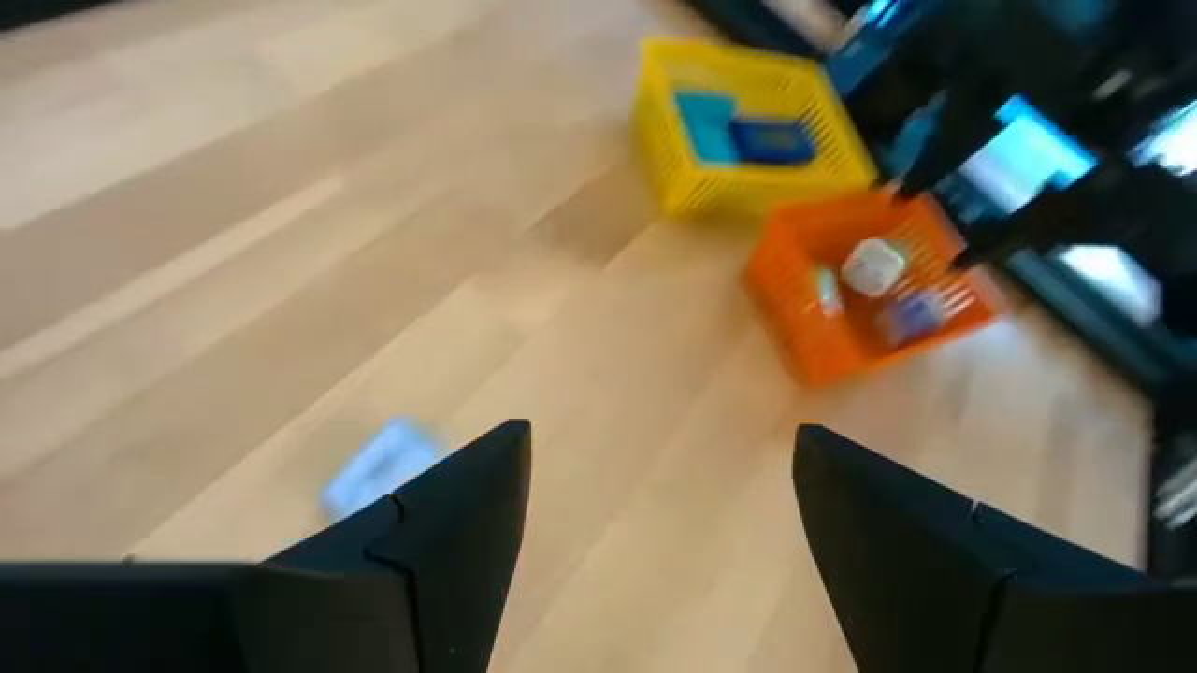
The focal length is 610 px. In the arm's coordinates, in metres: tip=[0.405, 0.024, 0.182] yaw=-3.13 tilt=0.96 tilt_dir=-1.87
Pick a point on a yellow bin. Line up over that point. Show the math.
Yellow bin: pixel (778, 85)
Where the gripper would land: (456, 595)
Error right in the image ≈ 0.185 m
Error up in the image ≈ 0.364 m
Image right, in the arm's axes = (cos(yaw), sin(yaw)) = (cos(-3.13), sin(-3.13)) = (-1.000, -0.012)
Image up, in the arm's axes = (-sin(yaw), cos(yaw)) = (0.012, -1.000)
Move = error right · image right + error up · image up = 0.185 · (-1.000, -0.012) + 0.364 · (0.012, -1.000) = (-0.181, -0.366) m
New position = tip + move = (0.405, 0.024) + (-0.181, -0.366) = (0.224, -0.342) m
Length of the move = √((-0.181)² + (-0.366)²) = 0.408 m
Lined up before the move (within 0.02 m)? 0.408 ≥ 0.02, so no
